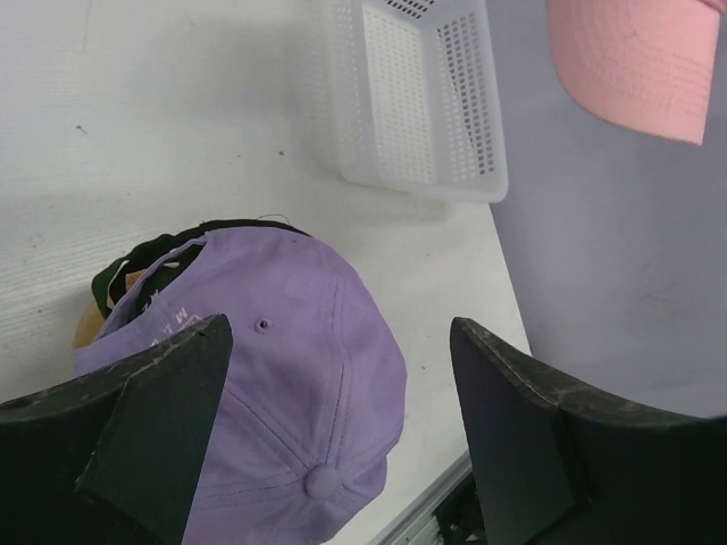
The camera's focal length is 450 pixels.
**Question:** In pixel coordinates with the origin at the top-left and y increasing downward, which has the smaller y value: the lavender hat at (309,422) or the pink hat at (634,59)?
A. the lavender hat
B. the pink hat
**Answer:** B

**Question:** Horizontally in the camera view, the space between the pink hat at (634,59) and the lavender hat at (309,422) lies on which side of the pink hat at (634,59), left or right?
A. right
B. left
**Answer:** B

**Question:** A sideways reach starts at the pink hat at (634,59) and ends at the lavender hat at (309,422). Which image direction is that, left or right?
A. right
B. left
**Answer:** B

